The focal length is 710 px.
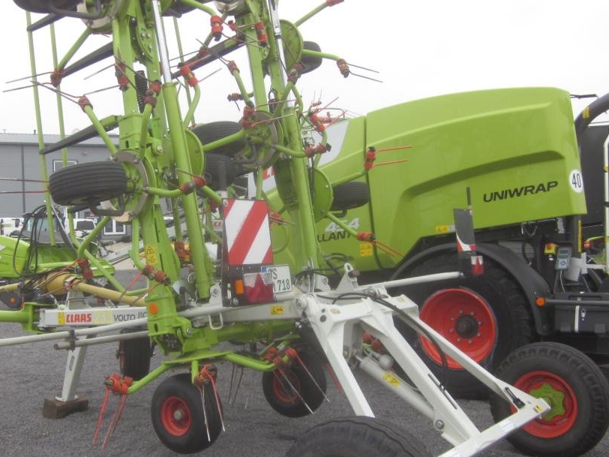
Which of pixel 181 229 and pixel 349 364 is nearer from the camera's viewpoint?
pixel 349 364

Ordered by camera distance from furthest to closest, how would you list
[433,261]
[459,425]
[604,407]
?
[433,261], [604,407], [459,425]

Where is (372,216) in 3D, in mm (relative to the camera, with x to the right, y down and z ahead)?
(622, -109, 6673)

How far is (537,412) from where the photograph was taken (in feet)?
11.9

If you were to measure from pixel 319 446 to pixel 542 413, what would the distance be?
153 centimetres

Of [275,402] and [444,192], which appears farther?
[444,192]

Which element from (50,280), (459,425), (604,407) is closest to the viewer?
(459,425)

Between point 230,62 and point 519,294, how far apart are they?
9.63 ft

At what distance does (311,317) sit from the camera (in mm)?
3435

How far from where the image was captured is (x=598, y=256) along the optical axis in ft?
21.9

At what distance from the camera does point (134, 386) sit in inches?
148

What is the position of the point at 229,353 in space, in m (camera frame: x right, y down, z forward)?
(-0.42, 0.70, 3.92)

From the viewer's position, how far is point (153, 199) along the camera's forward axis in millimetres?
3932

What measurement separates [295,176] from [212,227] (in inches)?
26.6

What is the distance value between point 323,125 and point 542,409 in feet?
7.29

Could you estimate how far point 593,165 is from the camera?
255 inches

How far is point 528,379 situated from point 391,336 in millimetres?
1094

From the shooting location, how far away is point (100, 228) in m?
4.31

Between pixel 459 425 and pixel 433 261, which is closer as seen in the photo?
pixel 459 425

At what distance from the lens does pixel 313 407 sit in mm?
4933

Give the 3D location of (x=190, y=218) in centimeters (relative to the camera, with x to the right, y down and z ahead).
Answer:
(-65, -6, 396)

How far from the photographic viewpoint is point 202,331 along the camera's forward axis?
3.92 metres

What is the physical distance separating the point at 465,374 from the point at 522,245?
1230 mm
